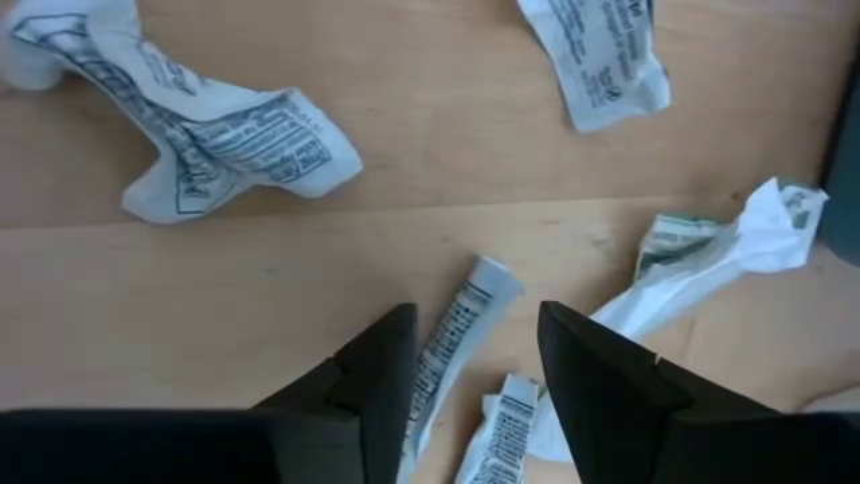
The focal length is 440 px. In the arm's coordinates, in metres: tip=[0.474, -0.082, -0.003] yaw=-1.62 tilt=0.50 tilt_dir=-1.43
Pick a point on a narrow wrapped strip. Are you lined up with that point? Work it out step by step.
Narrow wrapped strip: pixel (457, 330)
Spot straight below the gripper: (475, 317)
Offset right in the image ≈ -0.006 m
Offset up in the image ≈ -0.001 m
Image right, in the arm's axes = (cos(yaw), sin(yaw)) = (cos(-1.62), sin(-1.62)) = (-0.049, -0.999)
Image up, in the arm's axes = (-sin(yaw), cos(yaw)) = (0.999, -0.049)
Move = offset right * image right + offset up * image up = -0.006 * (-0.049, -0.999) + (-0.001) * (0.999, -0.049) = (-0.001, 0.006) m
Target = tip + move = (0.474, -0.082) + (-0.001, 0.006) = (0.473, -0.076) m
Distance to move = sqrt((-0.001)^2 + 0.006^2) = 0.006 m
Lined up (within 0.02 m)? 0.006 < 0.02, so yes
